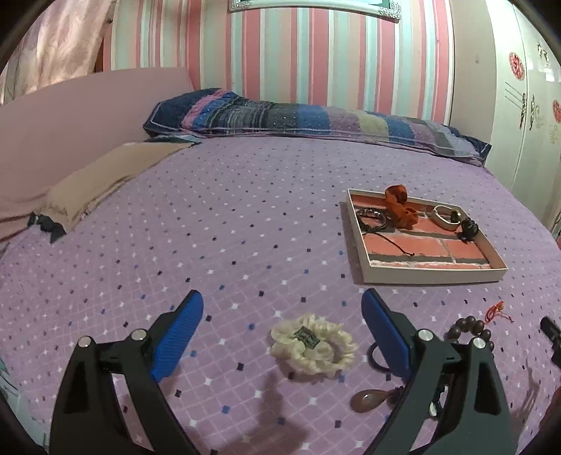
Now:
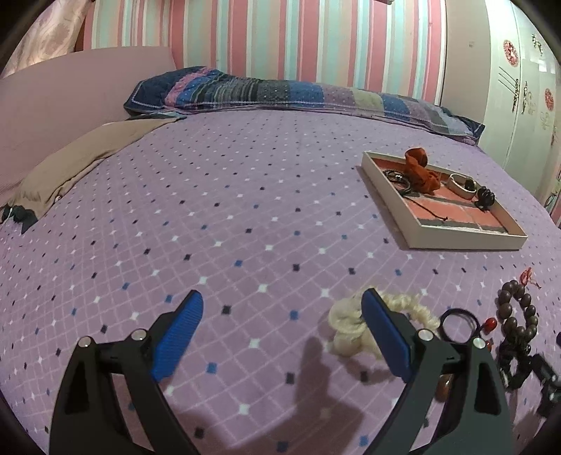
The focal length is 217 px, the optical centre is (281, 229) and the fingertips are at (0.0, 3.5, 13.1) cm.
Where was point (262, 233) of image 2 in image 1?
[243, 265]
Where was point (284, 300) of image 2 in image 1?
[248, 316]
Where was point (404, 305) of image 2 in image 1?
[329, 331]
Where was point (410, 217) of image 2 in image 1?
[365, 257]
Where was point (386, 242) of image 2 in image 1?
[343, 277]
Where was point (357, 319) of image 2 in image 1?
[292, 334]
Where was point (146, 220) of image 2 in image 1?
[160, 247]
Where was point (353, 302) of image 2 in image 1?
[294, 323]
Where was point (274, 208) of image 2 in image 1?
[257, 244]
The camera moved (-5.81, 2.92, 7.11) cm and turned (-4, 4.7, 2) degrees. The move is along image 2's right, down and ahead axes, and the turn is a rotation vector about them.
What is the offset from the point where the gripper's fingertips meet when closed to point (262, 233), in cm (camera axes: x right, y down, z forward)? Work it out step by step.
Same point in image 1: (243, 265)
Lens distortion: small
Corrected for the turn = (243, 265) rotated by (4, -4.7, -2) degrees = (226, 252)
Shift in x = 226 - 262 = -36 px
Pixels from centre = 226 - 281 = -55 px
Depth = (focal length * move right - pixels from centre * move ahead) / shift = (217 * (-5.81) - (-55) * 7.11) / (-36) = (-1260.77 - (-391.05)) / (-36) = -869.72 / (-36) = 24.2 cm
Right of the camera = (x - centre x) * depth / focal length = (262 - 281) * 24.2 / 217 = -2.1 cm
Down from the camera = (y - centre y) * depth / focal length = (233 - 229) * 24.2 / 217 = 0.4 cm
Offset = (right, down, depth) - fingertips = (-2.1, 0.4, 24.2) - (0.0, 3.5, 13.1) = (-2.1, -3.1, 11.1) cm
Between the fingers? no
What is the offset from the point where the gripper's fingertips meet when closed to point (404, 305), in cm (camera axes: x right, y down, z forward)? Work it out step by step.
Same point in image 1: (329, 331)
Lens distortion: too large to triangulate
Depth by eye ≈ 13.9 cm
Right of the camera ≈ 9.5 cm
Down from the camera ≈ 5.8 cm
Offset = (right, down, depth) - fingertips = (9.5, 5.8, 13.9) - (0.0, 3.5, 13.1) = (9.5, 2.3, 0.8) cm
Between the fingers? no
